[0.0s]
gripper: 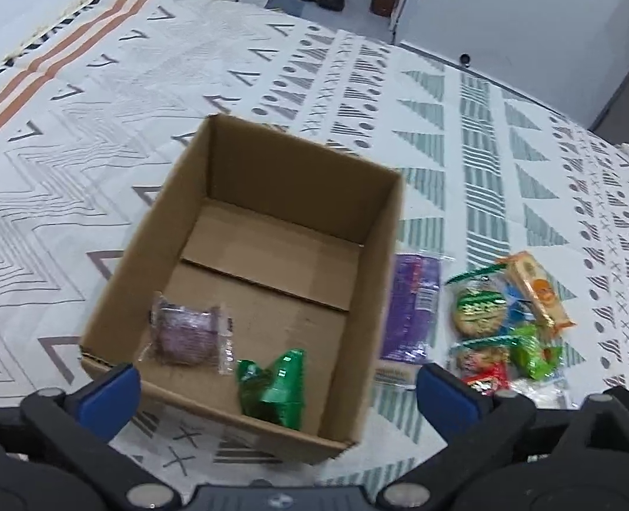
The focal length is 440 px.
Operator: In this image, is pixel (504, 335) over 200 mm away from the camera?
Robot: Yep.
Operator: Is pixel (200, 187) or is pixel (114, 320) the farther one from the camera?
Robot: Pixel (200, 187).
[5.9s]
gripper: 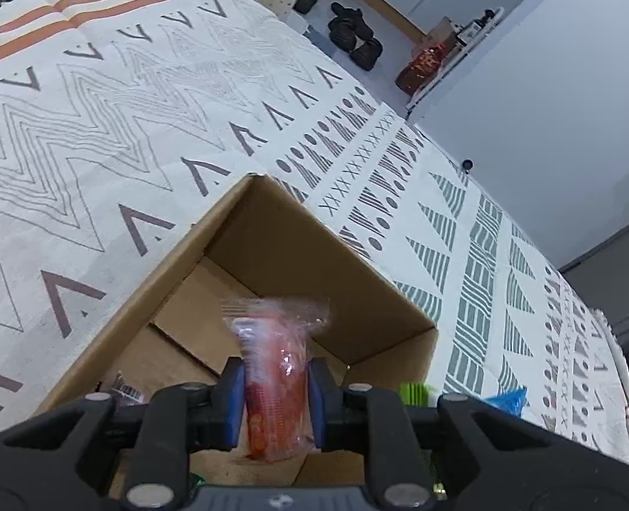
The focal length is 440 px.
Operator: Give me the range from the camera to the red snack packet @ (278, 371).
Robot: About 140 mm.
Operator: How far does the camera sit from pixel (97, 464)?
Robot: About 70 mm.
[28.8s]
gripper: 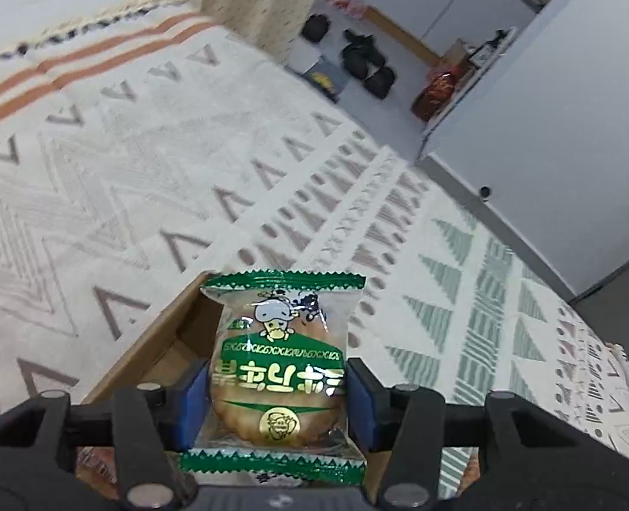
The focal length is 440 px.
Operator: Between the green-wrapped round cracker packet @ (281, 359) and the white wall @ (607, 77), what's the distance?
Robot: About 1562 mm.
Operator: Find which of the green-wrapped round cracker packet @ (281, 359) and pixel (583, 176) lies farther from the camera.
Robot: Pixel (583, 176).
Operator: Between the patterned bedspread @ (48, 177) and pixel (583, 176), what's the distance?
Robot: About 1637 mm.
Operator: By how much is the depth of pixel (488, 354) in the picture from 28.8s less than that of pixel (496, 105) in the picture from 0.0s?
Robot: 140 mm.
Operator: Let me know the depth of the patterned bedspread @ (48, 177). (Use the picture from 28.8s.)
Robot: About 328 mm.
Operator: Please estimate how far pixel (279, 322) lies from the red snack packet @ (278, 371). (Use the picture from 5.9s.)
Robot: About 18 mm.
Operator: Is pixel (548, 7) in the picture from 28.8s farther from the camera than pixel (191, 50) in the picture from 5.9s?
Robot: Yep.
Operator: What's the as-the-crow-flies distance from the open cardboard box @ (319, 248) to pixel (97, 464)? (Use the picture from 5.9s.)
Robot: About 204 mm.
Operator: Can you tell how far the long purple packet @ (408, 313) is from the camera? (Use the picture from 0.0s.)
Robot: About 339 mm.
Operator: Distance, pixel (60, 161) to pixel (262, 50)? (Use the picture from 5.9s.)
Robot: About 351 mm.
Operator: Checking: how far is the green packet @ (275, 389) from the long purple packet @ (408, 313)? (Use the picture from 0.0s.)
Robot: About 132 mm.
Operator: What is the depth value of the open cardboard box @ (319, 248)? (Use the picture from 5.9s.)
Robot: About 264 mm.
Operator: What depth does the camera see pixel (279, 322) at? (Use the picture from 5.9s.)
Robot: About 150 mm.
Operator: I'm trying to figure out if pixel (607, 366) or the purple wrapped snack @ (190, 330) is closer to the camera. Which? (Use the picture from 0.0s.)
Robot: The purple wrapped snack @ (190, 330).
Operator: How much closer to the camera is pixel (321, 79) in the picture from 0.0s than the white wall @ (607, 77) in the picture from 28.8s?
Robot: 576 mm.
